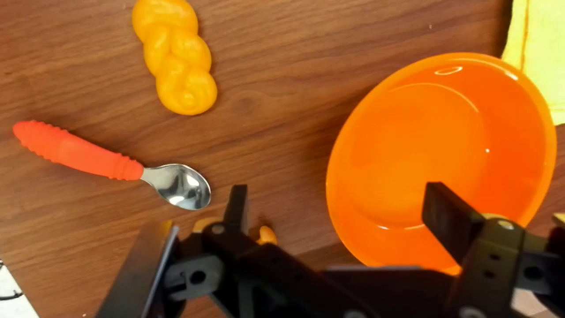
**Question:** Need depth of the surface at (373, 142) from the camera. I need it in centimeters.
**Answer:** 25.1

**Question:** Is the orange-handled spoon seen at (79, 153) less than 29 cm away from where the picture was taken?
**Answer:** Yes

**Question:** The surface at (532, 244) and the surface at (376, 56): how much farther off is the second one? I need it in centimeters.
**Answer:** 11.8

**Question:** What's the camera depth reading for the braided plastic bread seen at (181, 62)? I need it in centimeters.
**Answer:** 19.7

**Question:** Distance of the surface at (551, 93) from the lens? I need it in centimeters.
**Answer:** 25.1

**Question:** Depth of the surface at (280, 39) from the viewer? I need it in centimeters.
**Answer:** 22.2

